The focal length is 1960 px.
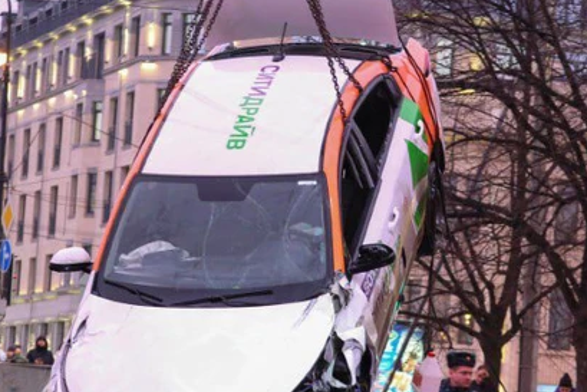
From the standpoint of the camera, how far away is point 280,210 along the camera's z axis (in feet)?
50.5

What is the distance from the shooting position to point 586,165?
2802 cm

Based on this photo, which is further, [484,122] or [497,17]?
[484,122]

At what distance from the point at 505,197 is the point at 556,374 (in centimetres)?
3567

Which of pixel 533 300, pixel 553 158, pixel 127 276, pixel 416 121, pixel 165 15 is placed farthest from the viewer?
pixel 165 15

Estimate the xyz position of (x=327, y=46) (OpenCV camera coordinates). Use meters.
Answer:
(0.28, -1.20, 15.71)

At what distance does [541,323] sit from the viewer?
64.6 meters

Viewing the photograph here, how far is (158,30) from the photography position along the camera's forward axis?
7770cm

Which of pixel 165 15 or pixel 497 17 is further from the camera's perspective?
pixel 165 15

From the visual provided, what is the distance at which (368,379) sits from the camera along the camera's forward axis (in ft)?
49.1

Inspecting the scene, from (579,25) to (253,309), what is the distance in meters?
16.1

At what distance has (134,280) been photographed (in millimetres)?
15148

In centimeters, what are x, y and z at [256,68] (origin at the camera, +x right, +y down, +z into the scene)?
(-32, -111, 1707)

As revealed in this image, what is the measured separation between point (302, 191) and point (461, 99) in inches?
710

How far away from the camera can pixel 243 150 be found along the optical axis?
15.9 meters

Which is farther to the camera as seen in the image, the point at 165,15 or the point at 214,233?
the point at 165,15

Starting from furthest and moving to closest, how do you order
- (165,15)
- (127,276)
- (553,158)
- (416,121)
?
(165,15)
(553,158)
(416,121)
(127,276)

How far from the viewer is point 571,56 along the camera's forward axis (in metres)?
30.4

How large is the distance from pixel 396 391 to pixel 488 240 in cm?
2134

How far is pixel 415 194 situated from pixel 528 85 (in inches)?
422

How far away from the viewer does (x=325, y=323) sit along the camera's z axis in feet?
47.3

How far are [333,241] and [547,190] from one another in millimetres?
13955

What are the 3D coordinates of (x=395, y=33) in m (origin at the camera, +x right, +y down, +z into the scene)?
(0.99, -1.57, 18.97)
